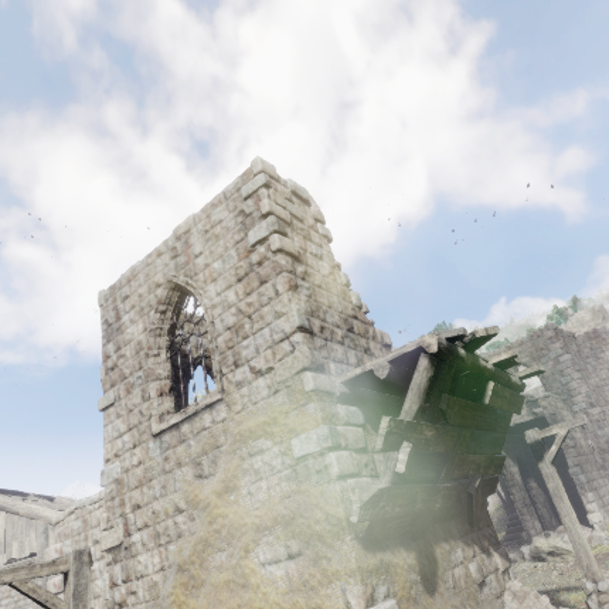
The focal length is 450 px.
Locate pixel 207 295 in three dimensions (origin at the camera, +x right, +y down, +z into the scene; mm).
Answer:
(-1971, -147, 9544)

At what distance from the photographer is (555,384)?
2600 centimetres

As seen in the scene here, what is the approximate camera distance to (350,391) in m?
7.70

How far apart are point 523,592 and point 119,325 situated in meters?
10.9

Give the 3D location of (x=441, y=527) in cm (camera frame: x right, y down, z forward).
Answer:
(257, 421, 814)

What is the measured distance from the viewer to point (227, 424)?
816 cm

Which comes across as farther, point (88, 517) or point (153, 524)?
point (88, 517)

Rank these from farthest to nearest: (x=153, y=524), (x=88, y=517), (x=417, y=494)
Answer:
1. (x=88, y=517)
2. (x=153, y=524)
3. (x=417, y=494)

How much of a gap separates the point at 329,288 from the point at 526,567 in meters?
17.0

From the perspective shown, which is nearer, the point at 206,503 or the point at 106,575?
the point at 206,503

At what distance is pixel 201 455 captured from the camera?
8358 mm

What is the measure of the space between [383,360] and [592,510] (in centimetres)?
1860

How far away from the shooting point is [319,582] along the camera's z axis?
6131 millimetres

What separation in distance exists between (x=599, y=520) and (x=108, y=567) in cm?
1994

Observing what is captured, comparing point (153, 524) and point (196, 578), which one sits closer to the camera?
point (196, 578)

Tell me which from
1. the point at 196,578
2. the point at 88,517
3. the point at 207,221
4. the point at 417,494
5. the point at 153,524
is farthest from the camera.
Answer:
the point at 88,517

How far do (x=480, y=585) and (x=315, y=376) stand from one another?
5424 millimetres

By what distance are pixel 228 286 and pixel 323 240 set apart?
8.31 ft

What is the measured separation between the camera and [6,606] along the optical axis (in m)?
17.3

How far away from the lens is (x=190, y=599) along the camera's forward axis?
7558 millimetres

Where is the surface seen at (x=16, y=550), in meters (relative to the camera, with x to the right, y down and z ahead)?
(-11.32, 9.78, 18.31)

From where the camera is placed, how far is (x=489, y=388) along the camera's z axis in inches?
329

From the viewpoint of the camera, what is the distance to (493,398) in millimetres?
8516
